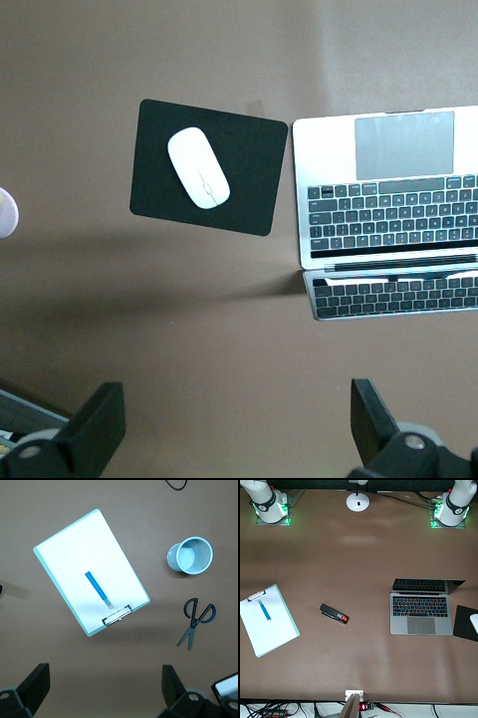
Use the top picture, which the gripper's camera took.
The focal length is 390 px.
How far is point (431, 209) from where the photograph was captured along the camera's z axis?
52.7 cm

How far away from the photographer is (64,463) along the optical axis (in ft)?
0.338

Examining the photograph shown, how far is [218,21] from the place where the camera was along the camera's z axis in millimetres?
511

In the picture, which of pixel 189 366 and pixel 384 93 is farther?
pixel 189 366

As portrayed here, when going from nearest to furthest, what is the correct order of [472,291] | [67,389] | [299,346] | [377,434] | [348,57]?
[377,434] → [472,291] → [348,57] → [299,346] → [67,389]

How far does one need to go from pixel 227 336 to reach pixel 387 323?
0.799 ft

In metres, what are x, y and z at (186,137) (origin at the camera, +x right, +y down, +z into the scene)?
(-0.070, -0.136, 0.527)

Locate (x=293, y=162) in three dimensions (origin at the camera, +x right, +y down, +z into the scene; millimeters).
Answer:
(76, -107, 536)

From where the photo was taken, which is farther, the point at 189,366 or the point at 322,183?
the point at 189,366

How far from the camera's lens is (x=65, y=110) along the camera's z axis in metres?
0.551

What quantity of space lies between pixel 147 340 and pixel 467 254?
49.6cm

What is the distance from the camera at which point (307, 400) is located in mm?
604

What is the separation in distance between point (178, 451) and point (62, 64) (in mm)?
615

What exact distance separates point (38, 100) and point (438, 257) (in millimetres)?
608

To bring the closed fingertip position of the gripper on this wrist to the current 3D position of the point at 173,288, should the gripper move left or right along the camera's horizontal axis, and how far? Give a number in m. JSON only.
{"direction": "left", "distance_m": 0.098}

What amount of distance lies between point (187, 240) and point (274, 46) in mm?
292

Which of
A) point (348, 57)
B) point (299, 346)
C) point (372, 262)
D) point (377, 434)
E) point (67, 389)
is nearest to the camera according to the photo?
point (377, 434)

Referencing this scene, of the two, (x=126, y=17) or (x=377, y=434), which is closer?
(x=377, y=434)

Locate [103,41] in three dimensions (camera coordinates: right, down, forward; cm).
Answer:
(-18.1, -26.5, 52.9)

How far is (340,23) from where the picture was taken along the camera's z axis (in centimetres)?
49.8

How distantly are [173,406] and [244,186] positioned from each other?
0.371 metres

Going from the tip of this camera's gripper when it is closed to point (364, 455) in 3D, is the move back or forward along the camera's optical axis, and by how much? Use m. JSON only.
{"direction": "back", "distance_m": 0.039}

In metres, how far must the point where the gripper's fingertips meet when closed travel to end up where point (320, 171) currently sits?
0.415

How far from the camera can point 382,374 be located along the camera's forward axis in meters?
0.585

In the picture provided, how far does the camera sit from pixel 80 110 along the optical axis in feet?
1.801

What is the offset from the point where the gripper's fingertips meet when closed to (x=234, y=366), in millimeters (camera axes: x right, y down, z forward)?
(-7, 136, 439)

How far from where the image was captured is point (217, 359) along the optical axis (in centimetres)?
60.3
